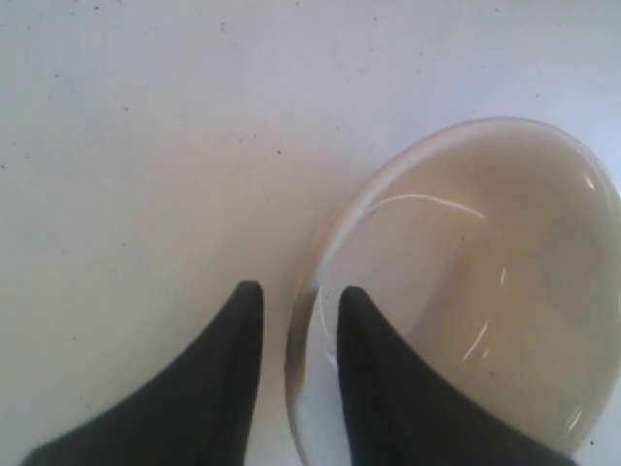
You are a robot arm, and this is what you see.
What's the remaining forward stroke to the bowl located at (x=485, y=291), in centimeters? Approx. 5.9 centimeters
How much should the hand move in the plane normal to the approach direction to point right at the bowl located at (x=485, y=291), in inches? Right by 2.7 inches and down by 0.8 inches
